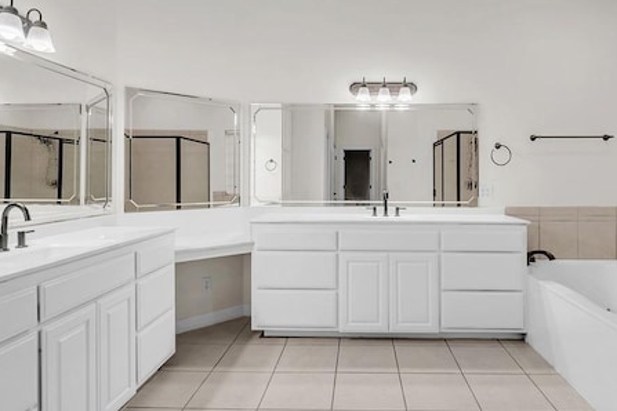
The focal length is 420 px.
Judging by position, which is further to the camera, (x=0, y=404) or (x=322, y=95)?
(x=322, y=95)

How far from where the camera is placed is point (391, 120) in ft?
11.1

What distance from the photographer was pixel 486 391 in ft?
7.39

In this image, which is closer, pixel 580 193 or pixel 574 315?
pixel 574 315

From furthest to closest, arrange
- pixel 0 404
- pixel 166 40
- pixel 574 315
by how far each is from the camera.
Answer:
1. pixel 166 40
2. pixel 574 315
3. pixel 0 404

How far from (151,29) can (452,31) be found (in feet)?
7.59

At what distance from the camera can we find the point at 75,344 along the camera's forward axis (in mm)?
1741

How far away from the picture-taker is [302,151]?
347cm

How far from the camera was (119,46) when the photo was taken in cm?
297

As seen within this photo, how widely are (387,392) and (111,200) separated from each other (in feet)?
7.02

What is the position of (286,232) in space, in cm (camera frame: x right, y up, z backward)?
(-15, -19, -300)

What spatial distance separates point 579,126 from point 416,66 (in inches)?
55.2

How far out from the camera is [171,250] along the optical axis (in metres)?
2.63

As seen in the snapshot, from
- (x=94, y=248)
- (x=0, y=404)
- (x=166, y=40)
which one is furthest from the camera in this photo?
(x=166, y=40)

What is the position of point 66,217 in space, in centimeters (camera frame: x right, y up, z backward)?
(-135, -6, -249)

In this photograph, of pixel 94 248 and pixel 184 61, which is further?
pixel 184 61

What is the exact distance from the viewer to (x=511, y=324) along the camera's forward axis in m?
2.83

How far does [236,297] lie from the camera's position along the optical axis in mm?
3572

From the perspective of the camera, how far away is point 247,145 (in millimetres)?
3472

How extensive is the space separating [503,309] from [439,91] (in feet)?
5.76

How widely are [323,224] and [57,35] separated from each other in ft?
6.40

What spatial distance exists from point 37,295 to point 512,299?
270 centimetres

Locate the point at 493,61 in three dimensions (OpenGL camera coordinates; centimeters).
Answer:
(151, 118, -323)
